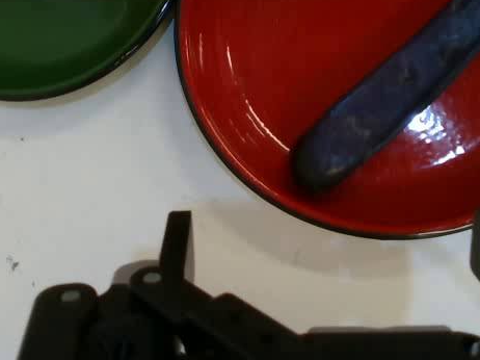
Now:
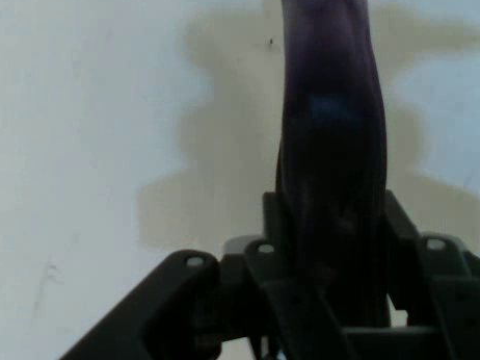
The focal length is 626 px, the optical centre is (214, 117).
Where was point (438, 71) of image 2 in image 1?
[80, 226]
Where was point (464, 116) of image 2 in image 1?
[101, 249]
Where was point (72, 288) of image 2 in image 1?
out of view
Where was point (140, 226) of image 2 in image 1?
out of view
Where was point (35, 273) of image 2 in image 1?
out of view
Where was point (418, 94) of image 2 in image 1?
[73, 244]
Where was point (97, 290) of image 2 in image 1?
out of view
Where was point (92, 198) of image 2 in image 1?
out of view
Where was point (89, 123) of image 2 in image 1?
out of view
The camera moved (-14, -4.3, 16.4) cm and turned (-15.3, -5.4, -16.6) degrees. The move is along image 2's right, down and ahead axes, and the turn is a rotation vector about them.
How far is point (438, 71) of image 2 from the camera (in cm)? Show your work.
Match in image 1: (80, 226)
Lens distortion: small
Corrected for the turn = (80, 226) rotated by (15.3, 5.4, 16.6) degrees = (140, 26)
Shift in x = 140 - 438 = -298 px
Pixels from centre = 140 - 214 = -74 px
Depth = (focal length * move right - pixels from centre * move ahead) / shift = (626 * (-14) - (-74) * 16.4) / (-298) = (-8764 - (-1213.6)) / (-298) = -7550.4 / (-298) = 25.3 cm
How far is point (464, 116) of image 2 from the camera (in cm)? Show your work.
Match in image 1: (101, 249)
Lens distortion: small
Corrected for the turn = (101, 249) rotated by (15.3, 5.4, 16.6) degrees = (154, 53)
Shift in x = 154 - 464 = -310 px
Pixels from centre = 154 - 214 = -60 px
Depth = (focal length * move right - pixels from centre * move ahead) / shift = (626 * (-14) - (-60) * 16.4) / (-310) = (-8764 - (-984)) / (-310) = -7780 / (-310) = 25.1 cm
